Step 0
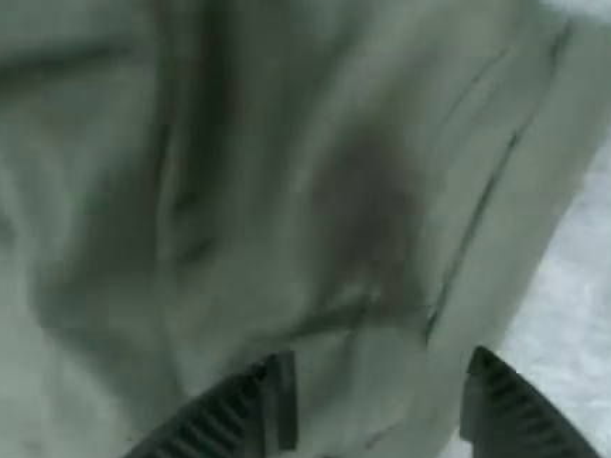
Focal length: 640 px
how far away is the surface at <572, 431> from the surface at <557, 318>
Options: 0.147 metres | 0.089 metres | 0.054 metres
0.054 metres
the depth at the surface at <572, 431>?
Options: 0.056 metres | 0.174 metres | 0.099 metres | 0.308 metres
0.099 metres
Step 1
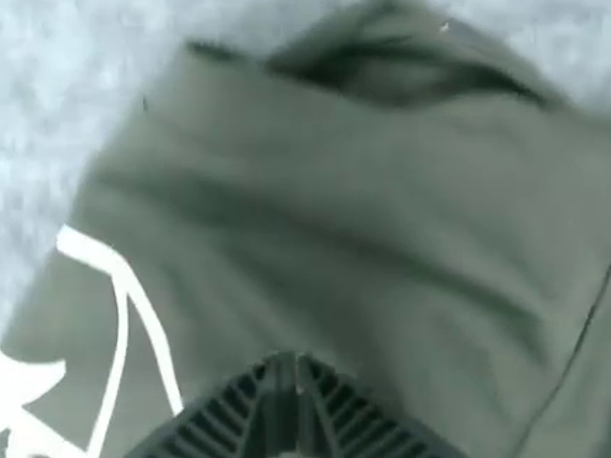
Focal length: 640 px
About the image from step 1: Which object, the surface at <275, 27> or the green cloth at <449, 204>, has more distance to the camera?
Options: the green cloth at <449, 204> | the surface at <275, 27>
the surface at <275, 27>
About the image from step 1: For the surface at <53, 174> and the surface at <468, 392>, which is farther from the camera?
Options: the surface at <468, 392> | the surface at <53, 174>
the surface at <53, 174>
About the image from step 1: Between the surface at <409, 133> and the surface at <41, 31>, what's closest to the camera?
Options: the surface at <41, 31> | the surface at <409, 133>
the surface at <409, 133>
